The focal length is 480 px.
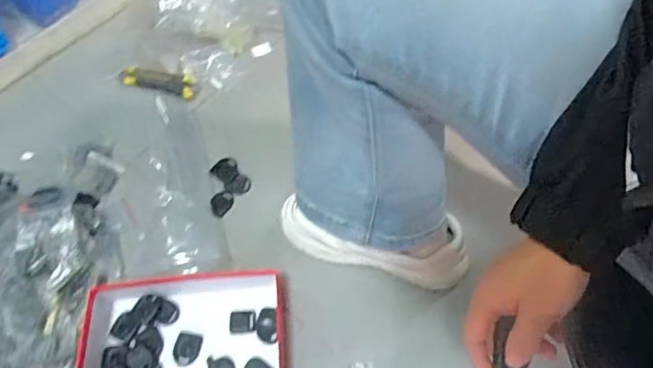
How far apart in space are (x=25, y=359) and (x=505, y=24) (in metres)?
0.630

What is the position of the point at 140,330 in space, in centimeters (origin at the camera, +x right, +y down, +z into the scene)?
(-23.3, 18.4, 60.9)

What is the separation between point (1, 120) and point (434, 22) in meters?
0.729

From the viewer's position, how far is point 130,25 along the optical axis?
2.723 ft

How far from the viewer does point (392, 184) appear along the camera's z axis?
468mm

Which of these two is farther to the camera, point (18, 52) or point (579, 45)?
point (18, 52)

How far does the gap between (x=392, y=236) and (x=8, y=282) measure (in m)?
0.477

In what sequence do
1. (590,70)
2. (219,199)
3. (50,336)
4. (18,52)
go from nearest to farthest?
1. (590,70)
2. (50,336)
3. (219,199)
4. (18,52)

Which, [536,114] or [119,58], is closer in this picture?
[536,114]

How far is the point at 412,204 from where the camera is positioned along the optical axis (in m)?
0.497

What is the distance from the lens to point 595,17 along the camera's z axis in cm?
30.6

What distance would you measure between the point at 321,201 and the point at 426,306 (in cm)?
20.9

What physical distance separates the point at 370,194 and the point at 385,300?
194 millimetres

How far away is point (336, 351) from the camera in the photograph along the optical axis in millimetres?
604

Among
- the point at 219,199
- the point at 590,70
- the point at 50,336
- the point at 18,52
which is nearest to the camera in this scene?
the point at 590,70

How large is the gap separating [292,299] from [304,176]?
19.1 cm

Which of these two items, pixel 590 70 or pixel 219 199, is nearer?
pixel 590 70

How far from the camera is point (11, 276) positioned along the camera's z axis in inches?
23.77

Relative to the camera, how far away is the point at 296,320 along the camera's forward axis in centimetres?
62.0

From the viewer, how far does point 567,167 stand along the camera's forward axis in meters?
0.316

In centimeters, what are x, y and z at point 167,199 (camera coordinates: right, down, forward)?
(-21.1, 2.0, 64.3)

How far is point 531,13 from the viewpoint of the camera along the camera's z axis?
306mm

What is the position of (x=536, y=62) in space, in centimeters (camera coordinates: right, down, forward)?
(13.3, -7.7, 30.6)
